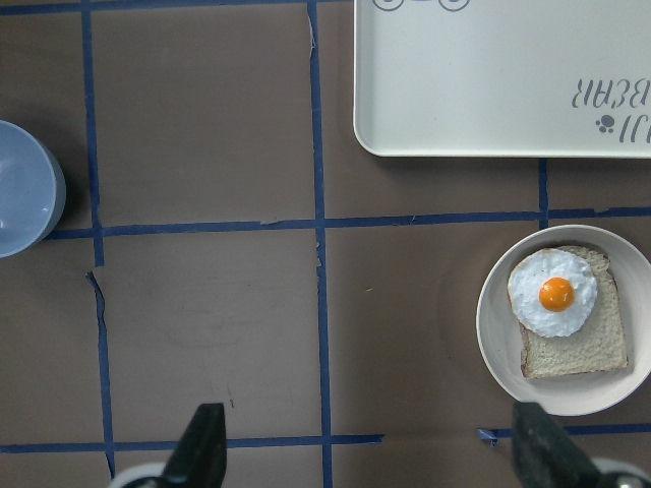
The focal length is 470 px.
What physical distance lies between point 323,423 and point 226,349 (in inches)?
5.31

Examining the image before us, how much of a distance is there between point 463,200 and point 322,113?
17.7 centimetres

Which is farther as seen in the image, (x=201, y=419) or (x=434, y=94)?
(x=434, y=94)

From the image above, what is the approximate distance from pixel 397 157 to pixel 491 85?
0.410 ft

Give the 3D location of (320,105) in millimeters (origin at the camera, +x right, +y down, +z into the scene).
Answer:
(-10, -147, 502)

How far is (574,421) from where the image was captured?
51.7 cm

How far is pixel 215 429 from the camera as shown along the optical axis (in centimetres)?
13.4

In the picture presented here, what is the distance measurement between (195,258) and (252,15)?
266mm

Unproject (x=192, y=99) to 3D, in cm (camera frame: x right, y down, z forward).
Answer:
(-14.7, -15.4, 50.3)

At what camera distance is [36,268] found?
51.2cm

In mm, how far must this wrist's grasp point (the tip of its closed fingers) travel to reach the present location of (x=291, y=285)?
355

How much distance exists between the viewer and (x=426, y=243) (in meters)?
0.51

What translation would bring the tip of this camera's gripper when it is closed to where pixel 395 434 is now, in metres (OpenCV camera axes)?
(0.060, 0.153, 0.358)

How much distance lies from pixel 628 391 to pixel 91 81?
65.5 cm

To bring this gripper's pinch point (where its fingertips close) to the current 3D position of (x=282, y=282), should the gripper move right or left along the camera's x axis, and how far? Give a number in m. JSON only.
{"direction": "left", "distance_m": 0.064}

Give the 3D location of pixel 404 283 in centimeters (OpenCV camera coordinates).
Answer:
(8.1, 4.3, 51.1)

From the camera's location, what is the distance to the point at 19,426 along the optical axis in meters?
0.52

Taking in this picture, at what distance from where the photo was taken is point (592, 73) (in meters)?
0.50

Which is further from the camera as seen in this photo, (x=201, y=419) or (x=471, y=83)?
(x=471, y=83)

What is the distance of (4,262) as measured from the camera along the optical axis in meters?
0.51

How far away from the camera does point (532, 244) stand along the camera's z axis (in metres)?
0.50

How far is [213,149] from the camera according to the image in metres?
0.51

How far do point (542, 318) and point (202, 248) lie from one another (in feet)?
1.20

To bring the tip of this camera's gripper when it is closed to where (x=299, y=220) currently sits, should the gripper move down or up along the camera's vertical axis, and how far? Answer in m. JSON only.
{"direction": "up", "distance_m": 0.083}
